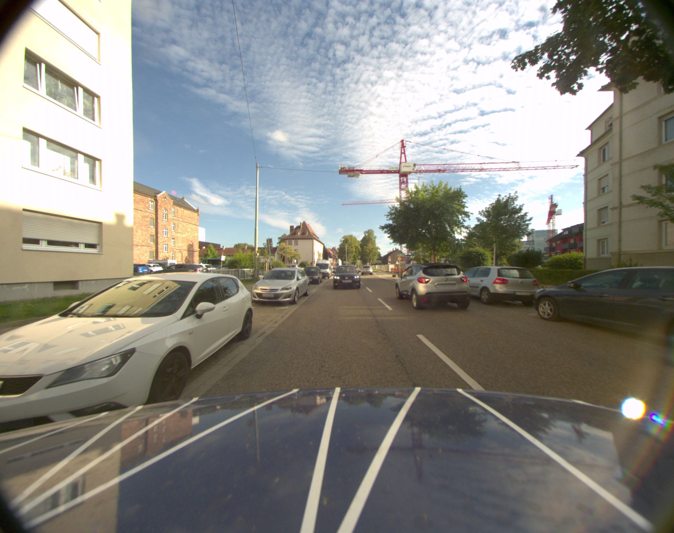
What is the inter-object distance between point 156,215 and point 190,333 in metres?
67.0

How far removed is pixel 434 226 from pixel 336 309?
20.2 m

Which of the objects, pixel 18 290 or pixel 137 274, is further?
pixel 137 274

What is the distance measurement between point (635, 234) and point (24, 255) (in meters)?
30.2

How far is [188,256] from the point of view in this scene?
65155 mm

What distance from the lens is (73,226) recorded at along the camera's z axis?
952cm

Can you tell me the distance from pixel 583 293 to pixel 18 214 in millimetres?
16519

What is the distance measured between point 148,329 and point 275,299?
6110 millimetres

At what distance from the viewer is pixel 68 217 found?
9234mm

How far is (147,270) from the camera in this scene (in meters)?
30.3

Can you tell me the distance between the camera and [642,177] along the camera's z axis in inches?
570

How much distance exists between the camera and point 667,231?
1362cm

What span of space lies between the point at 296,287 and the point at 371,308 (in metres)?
3.18

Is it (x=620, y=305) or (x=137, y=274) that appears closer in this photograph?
(x=620, y=305)

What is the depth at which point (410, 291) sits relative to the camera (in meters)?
8.48

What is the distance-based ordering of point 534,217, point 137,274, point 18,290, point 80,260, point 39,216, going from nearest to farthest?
point 18,290 → point 39,216 → point 80,260 → point 137,274 → point 534,217

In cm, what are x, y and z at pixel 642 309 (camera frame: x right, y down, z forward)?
(546, 71, 425)

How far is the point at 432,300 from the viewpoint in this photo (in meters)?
6.49

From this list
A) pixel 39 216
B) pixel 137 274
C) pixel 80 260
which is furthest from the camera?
pixel 137 274

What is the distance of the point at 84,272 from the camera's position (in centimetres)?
982

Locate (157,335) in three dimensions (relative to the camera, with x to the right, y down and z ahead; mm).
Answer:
(-2059, 746, 2688)

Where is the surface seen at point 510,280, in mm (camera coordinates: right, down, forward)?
(6009, 402, 8270)
